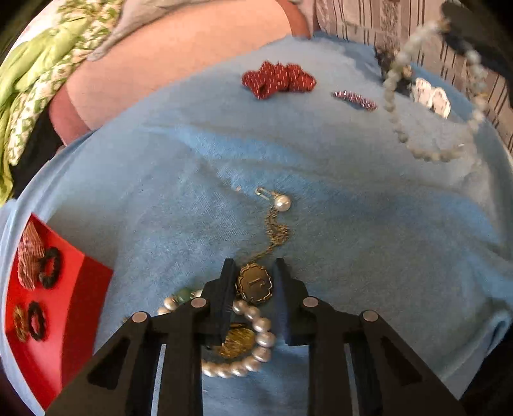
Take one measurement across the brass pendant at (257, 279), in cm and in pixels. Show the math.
True span ≈ 2.3 cm
Opposite edges: (247, 302), (263, 266)
Apparent span = √((263 - 247)² + (302 - 266)²) = 39 px
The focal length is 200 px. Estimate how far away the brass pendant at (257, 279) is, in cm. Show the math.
Depth = focal length × true span / apparent span = 200 × 2.3 / 39 = 11.8 cm
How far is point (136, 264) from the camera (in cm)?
13.5
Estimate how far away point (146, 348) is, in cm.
5.3
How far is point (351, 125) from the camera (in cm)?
18.3
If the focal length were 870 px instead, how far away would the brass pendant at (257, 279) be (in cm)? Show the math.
Depth = focal length × true span / apparent span = 870 × 2.3 / 39 = 51.3 cm
